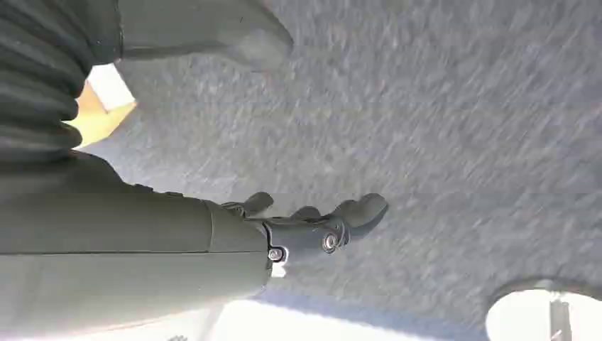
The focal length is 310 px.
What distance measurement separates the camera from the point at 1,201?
55 mm
